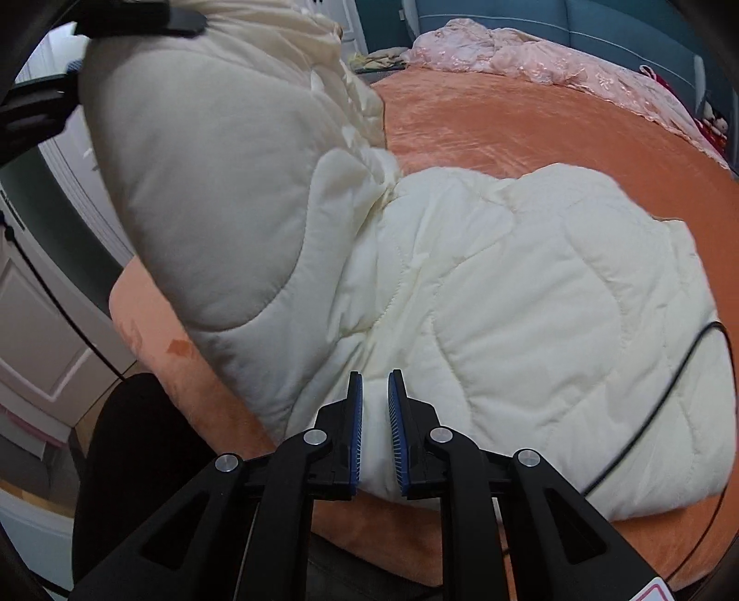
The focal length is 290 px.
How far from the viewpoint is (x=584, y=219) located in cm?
14.3

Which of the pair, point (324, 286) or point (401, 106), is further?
point (401, 106)

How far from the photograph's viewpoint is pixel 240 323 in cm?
9.8

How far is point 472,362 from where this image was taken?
0.119 m

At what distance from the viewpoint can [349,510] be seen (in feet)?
0.467

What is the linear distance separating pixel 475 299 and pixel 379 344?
5.1cm

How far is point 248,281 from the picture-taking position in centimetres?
9.7

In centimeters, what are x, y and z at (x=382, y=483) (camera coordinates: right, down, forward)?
(0.4, 6.7, 9.8)

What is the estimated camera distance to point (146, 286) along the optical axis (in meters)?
0.308

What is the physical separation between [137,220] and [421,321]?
12.7 centimetres

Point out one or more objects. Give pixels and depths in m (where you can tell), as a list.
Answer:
- orange bed cover (485, 134): 0.400 m
- cream quilted coat (508, 287): 0.130 m
- black cable (667, 393)

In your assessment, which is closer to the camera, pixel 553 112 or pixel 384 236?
pixel 384 236

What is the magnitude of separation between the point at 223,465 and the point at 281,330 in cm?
5.8

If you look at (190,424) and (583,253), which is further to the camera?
(190,424)

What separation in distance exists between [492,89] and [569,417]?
0.959 m

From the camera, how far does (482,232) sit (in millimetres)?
156

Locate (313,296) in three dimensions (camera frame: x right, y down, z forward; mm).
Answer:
(-25, -7, 117)

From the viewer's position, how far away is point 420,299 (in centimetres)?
14.1
